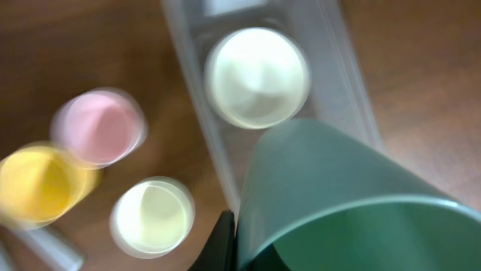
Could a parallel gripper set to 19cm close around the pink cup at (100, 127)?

yep

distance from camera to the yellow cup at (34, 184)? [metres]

about 0.258m

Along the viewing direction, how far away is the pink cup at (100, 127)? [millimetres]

about 267mm

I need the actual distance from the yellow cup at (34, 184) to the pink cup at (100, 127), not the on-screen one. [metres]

about 0.091m

